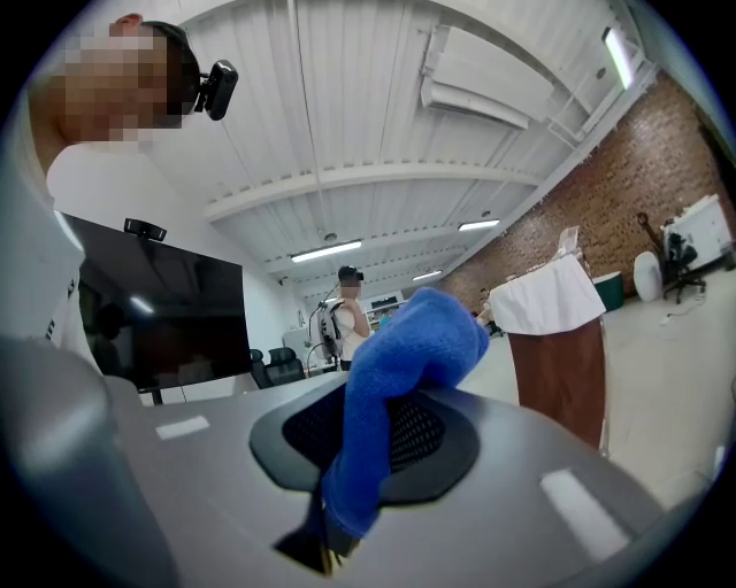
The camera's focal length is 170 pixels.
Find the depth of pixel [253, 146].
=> around 1.190 m
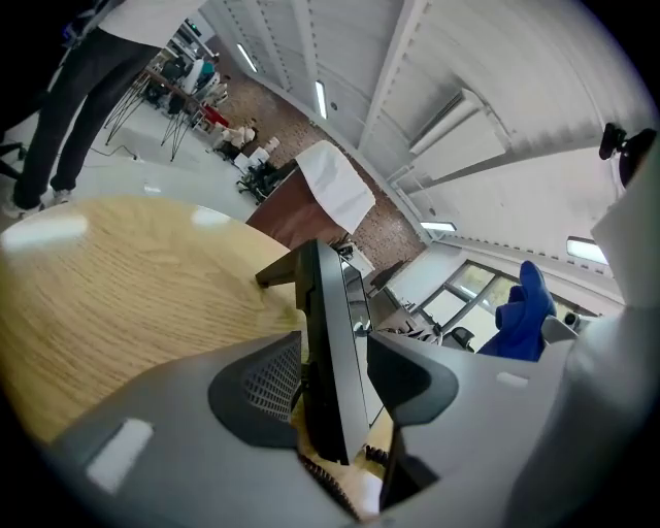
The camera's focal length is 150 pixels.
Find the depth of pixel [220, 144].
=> around 2.594 m
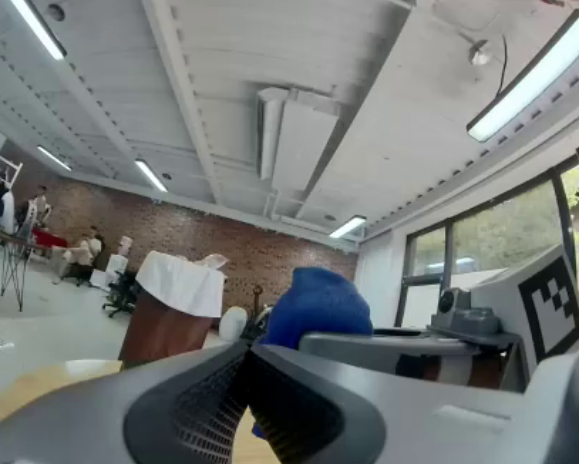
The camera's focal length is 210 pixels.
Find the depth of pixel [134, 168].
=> around 3.919 m
